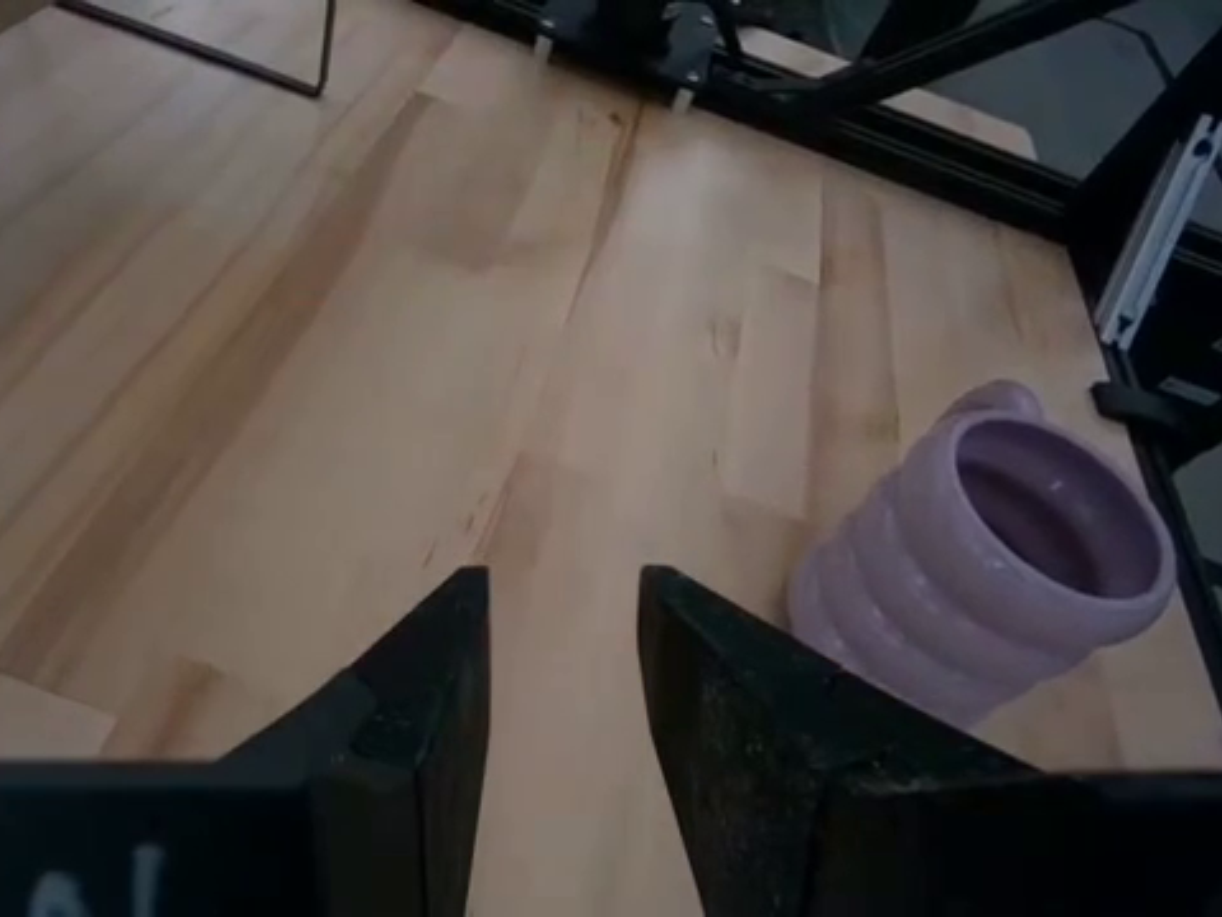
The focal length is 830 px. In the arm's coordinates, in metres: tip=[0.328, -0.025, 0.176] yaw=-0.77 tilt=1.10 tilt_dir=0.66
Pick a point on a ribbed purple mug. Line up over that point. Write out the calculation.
Ribbed purple mug: at (976, 574)
Spot straight below the gripper: below the image
Gap right in the image: about 0.160 m
Gap up in the image: about 0.085 m
Image right, in the arm's axes = (cos(yaw), sin(yaw)) = (cos(-0.77), sin(-0.77)) = (0.718, -0.696)
Image up, in the arm's axes = (-sin(yaw), cos(yaw)) = (0.696, 0.718)
Move = gap right * image right + gap up * image up = 0.160 * (0.718, -0.696) + 0.085 * (0.696, 0.718) = (0.174, -0.050) m
New position = tip + move = (0.328, -0.025) + (0.174, -0.050) = (0.502, -0.075) m
Length of the move = sqrt(0.174^2 + (-0.050)^2) = 0.181 m
Lined up already (within 0.02 m)? 0.181 >= 0.02, so no
